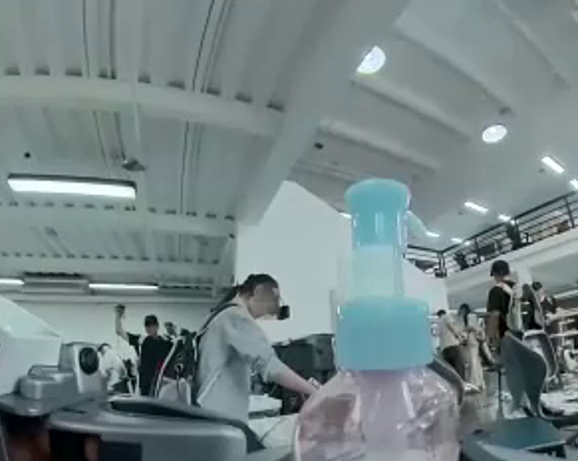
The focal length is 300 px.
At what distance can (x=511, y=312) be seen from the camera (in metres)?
1.884

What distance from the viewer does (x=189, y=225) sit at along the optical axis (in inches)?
143.41

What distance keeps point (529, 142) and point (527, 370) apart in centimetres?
603.8

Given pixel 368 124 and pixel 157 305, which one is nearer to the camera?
pixel 157 305

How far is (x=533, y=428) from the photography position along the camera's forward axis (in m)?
0.645

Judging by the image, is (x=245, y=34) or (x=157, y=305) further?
(x=157, y=305)

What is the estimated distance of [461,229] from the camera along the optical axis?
6484 mm

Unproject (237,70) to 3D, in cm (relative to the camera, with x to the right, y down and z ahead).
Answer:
(-36.3, -101.2, 194.4)

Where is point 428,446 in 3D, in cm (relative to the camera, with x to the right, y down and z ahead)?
(3.0, 5.1, 5.3)

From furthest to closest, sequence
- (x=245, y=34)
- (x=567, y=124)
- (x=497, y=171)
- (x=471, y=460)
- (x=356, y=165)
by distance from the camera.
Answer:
(x=356, y=165)
(x=497, y=171)
(x=567, y=124)
(x=245, y=34)
(x=471, y=460)

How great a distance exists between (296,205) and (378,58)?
2.443 meters

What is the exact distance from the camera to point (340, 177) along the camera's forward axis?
23.740 feet

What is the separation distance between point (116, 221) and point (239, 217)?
55.75 inches

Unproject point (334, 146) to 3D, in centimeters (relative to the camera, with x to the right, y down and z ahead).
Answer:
(92.1, -184.1, 655.1)

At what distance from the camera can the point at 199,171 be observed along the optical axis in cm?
297.4

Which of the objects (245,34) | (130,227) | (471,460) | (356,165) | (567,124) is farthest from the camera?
(356,165)

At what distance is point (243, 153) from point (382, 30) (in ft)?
5.340

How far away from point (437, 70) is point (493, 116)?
1752mm

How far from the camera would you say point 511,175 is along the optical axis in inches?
205.67

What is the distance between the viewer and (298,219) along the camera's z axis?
4285mm

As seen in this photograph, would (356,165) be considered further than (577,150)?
Yes

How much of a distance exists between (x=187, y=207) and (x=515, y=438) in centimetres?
359.2

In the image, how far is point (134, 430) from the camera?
0.426 ft
